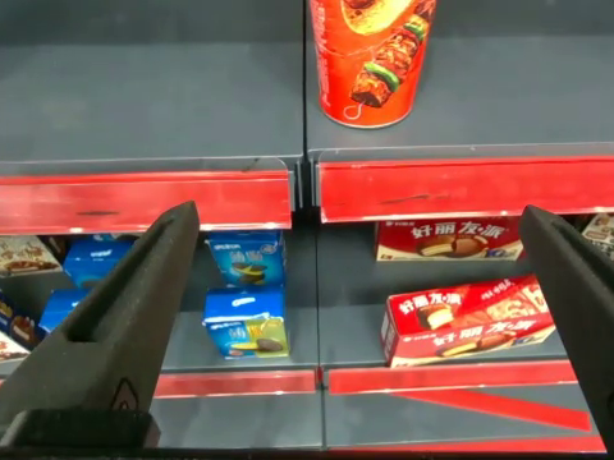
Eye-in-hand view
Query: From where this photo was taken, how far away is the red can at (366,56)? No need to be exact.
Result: Close to 25 centimetres.
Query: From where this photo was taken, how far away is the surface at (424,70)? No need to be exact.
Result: Close to 33 centimetres.
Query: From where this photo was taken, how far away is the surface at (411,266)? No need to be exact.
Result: Close to 67 centimetres.
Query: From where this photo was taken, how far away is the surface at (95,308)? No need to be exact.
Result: Close to 9 centimetres.
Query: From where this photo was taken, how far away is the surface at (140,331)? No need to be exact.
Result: Close to 9 centimetres.
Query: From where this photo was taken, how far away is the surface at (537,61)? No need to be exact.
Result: Close to 33 centimetres.
